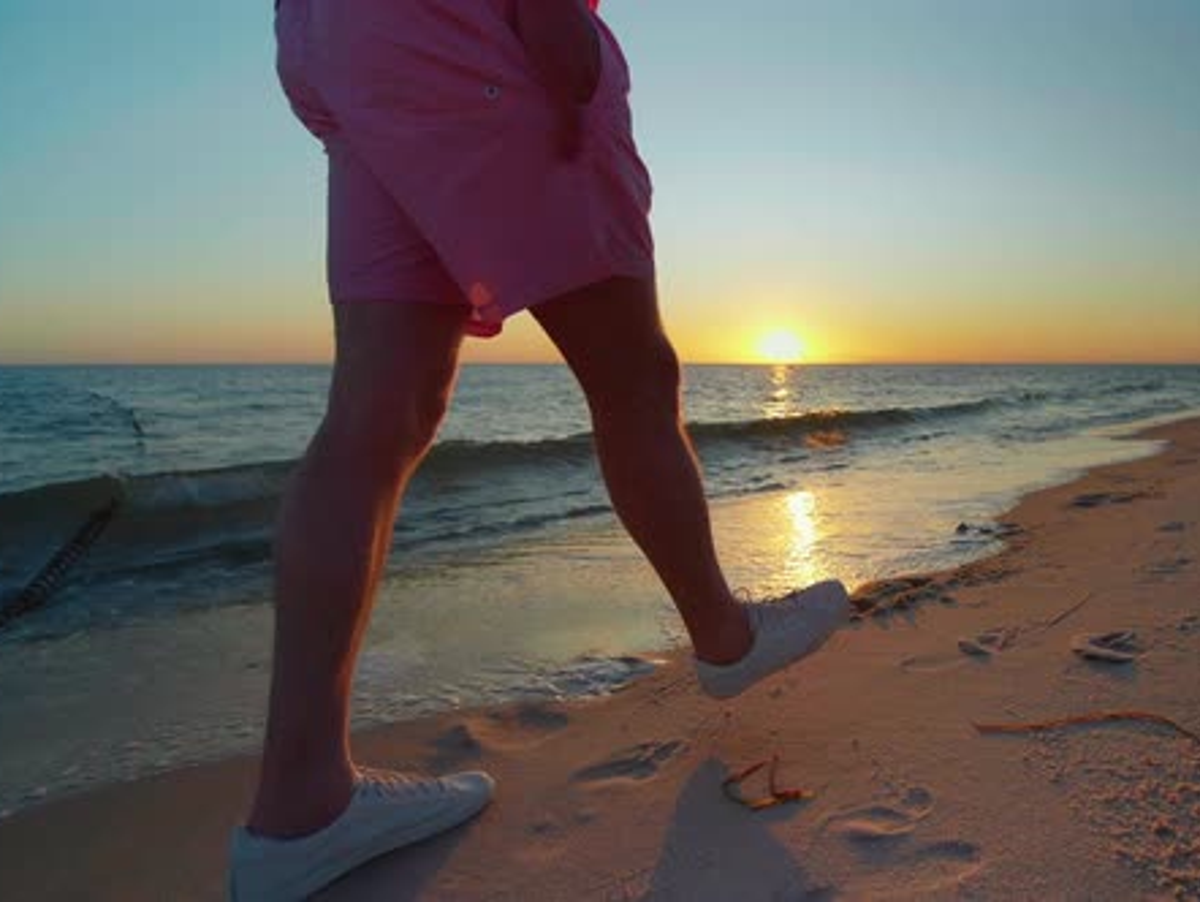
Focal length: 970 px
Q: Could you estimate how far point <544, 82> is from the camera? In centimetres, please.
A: 90.3 centimetres
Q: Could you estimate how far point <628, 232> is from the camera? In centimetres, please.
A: 97.0 centimetres
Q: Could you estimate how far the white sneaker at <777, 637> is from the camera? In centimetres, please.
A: 120.8 centimetres
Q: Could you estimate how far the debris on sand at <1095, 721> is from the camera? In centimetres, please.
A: 116.9 centimetres
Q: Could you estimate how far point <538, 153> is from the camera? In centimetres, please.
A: 90.1 centimetres
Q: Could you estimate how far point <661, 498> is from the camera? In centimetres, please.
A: 108.1 centimetres
